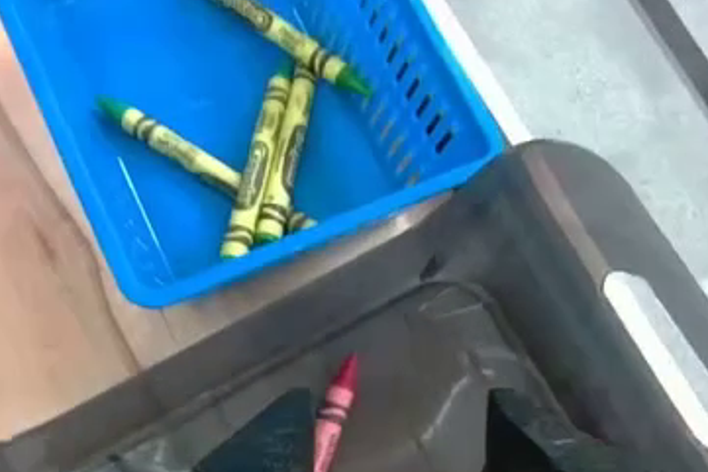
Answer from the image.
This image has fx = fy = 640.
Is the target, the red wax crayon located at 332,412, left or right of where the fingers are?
Easy: left.

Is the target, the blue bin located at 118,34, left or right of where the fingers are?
Easy: left.

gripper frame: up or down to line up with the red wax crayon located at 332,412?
It's down in the gripper's frame.

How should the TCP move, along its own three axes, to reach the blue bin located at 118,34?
Move the gripper 9.7 centimetres left, 7.1 centimetres up and 15.8 centimetres forward.

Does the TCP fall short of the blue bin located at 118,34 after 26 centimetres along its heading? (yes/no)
no

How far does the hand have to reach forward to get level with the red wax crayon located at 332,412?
Close to 8.6 centimetres.

